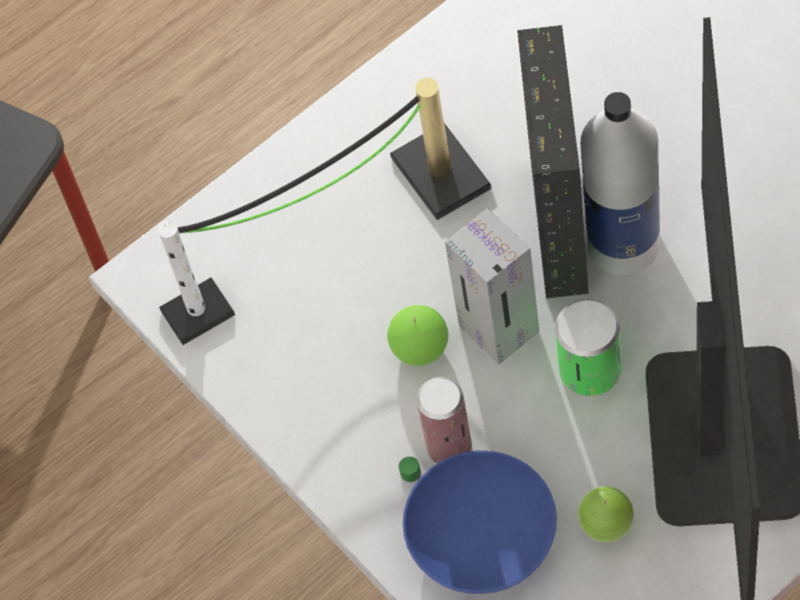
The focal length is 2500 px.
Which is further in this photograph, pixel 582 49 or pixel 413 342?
pixel 582 49

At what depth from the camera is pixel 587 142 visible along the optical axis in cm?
280.6

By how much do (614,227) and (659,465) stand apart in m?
0.281

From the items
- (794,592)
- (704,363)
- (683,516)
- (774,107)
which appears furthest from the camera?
(794,592)

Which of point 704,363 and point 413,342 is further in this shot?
point 413,342

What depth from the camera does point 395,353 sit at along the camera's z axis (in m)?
2.939

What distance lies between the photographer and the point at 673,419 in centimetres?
289.2

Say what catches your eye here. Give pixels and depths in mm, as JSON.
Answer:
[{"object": "can", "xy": [443, 418], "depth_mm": 2788}]

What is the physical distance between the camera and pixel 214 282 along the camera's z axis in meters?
3.037

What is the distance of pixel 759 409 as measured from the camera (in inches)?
113.66

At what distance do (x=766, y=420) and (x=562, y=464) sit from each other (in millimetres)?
240

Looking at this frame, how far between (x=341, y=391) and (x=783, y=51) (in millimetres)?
712

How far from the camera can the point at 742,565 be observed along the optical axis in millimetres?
2608

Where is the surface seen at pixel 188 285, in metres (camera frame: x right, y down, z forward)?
(-0.250, -0.017, 2.951)

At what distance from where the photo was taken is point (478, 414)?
2.931m

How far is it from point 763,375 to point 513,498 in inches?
12.89

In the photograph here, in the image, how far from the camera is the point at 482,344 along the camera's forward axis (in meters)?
2.959

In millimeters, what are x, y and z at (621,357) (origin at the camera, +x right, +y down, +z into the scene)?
(262, 68, 2948)
